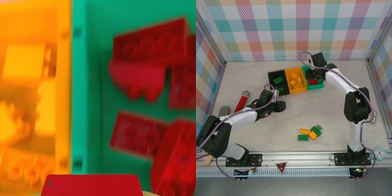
Taking depth into account, what's the distance between the spot at pixel (149, 57) and the spot at pixel (103, 43)? Tell me briefly.
approx 5.1 cm

Taking depth into account, what's the distance between the spot at pixel (25, 183) and the spot at pixel (13, 49)? Tell me briefly.
approx 12.4 cm

Taking depth into account, what's the distance between the spot at pixel (147, 127) and the spot at pixel (180, 18)? Tell me briefly.
approx 8.9 cm

So how far away from us is the spot at pixel (32, 130) in this picture? Tell me briefly.
Roughly 23.4 cm.

Is the spot at pixel (180, 18) more remote from the camera than the spot at pixel (103, 43)?
Nope

What is the depth value of the spot at pixel (147, 127)? Tell me briefly.
Approximately 20.0 cm.

From the camera, how far is the spot at pixel (149, 57)? Tell me briefly.
Depth: 20.0 cm.

please estimate depth for the spot at pixel (25, 183)
Tell me briefly.
20.4 cm, roughly.

